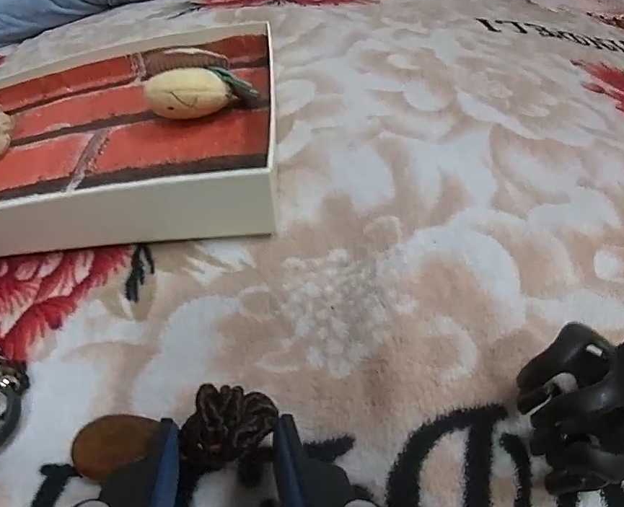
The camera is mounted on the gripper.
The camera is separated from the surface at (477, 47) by 0.367 meters.
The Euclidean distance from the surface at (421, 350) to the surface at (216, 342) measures 0.074 meters.
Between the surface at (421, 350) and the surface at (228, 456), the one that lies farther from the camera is the surface at (421, 350).
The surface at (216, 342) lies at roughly 0.158 meters from the camera.
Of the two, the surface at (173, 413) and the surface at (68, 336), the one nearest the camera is the surface at (173, 413).
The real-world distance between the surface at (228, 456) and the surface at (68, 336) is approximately 0.093 meters.
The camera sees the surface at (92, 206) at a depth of 0.176 meters.
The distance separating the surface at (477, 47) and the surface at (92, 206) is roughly 0.363 meters.
